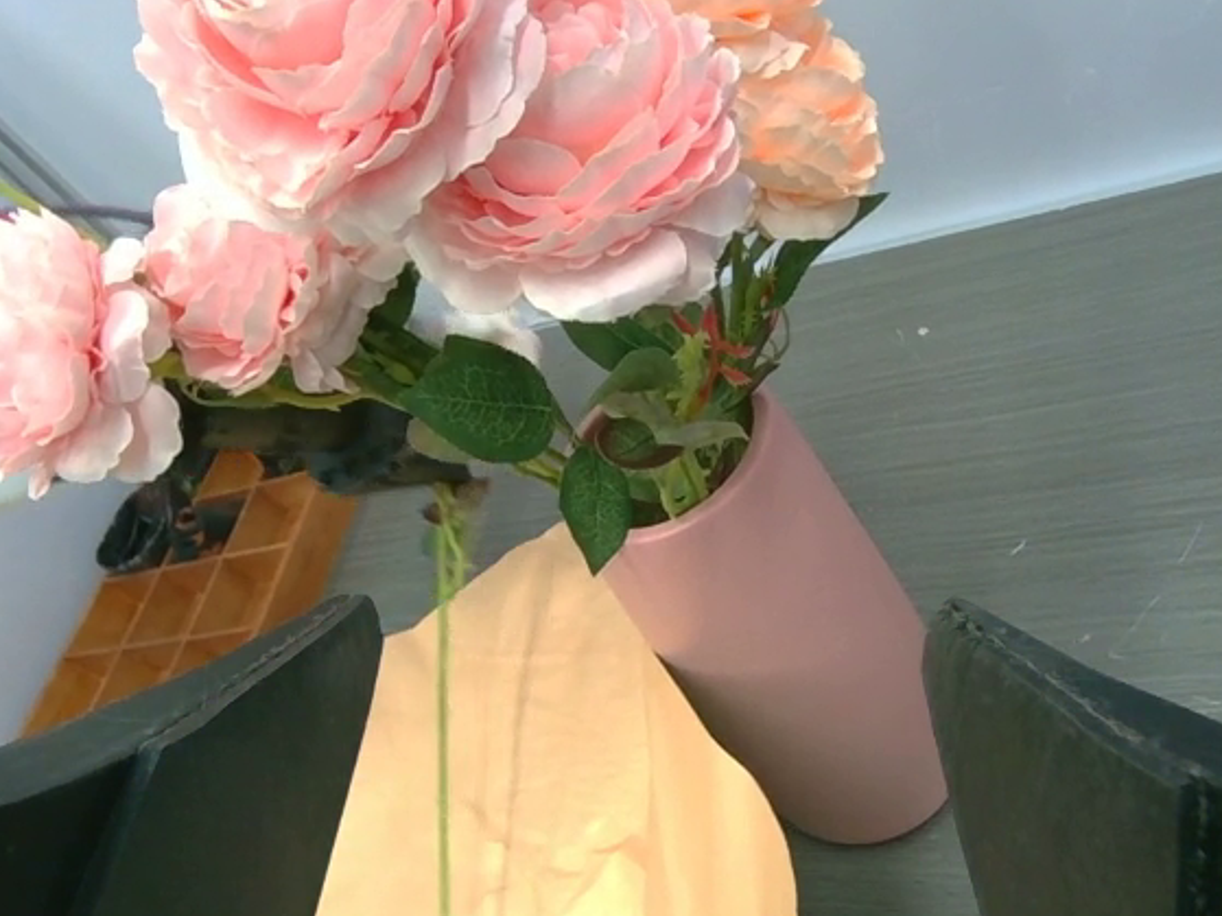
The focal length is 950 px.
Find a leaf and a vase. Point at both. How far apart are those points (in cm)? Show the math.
Leaf: pixel (484, 401), depth ≈ 28.3 cm
Vase: pixel (753, 582), depth ≈ 34.1 cm
Difference across the image ≈ 10.4 cm
Depth difference = 34.1 - 28.3 = 5.8 cm
Total distance = √(difference across the image² + depth difference²) = √(10.4² + 5.8²) = 11.9 cm
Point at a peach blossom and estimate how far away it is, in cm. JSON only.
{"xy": [44, 339], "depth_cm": 21.7}
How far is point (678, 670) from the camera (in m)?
0.388
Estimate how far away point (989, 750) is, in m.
0.121
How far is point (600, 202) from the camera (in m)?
0.178
